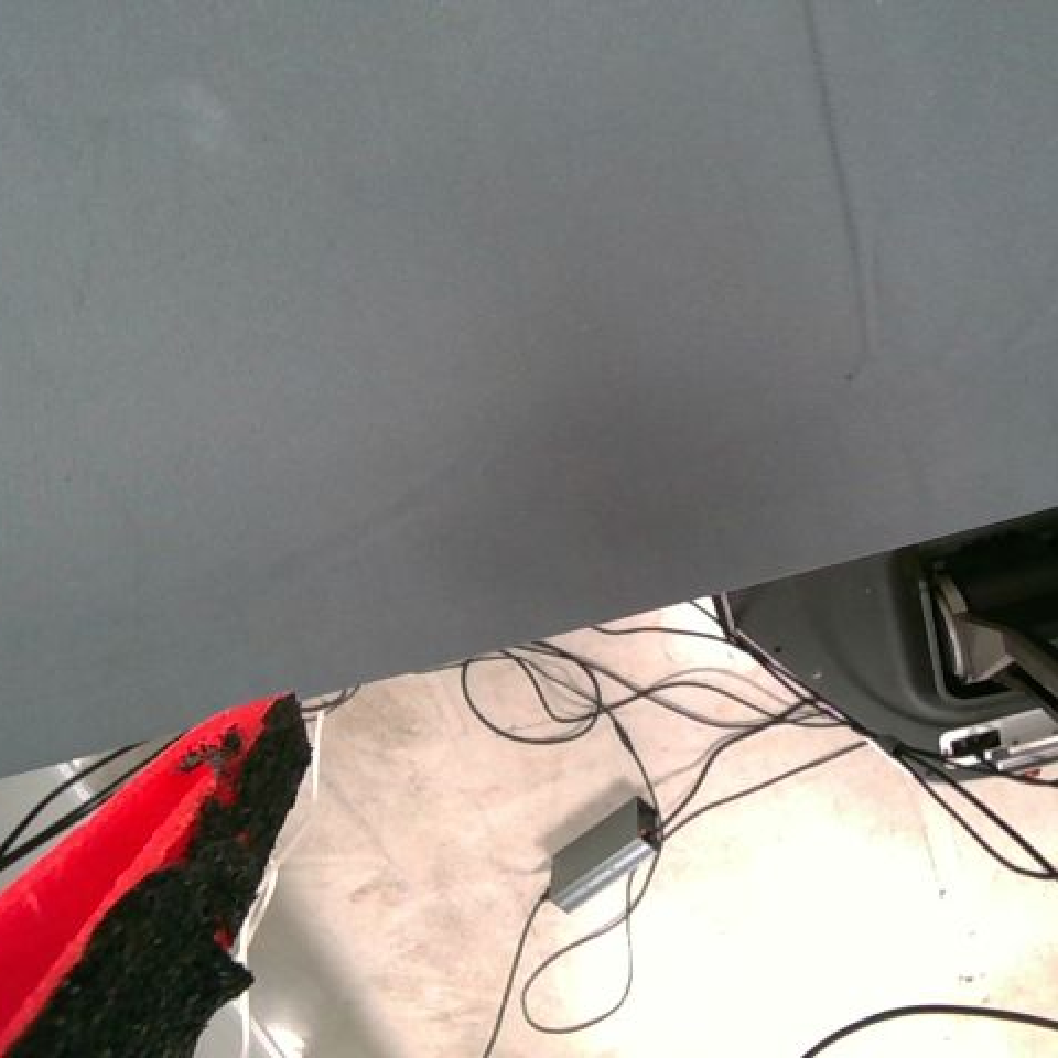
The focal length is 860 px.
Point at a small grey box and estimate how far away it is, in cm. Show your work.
Position in the image: (609, 849)
Edges: (585, 831), (619, 878)
Size in pixels = sqrt((619 - 585)^2 + (878 - 831)^2) = 58 px
True size: about 11.0 cm
Depth = focal length * true size / size in pixels = 860 * 11.0 / 58 = 163.1 cm
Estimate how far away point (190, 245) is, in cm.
25.9
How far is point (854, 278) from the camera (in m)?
0.273
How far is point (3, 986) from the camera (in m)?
0.062
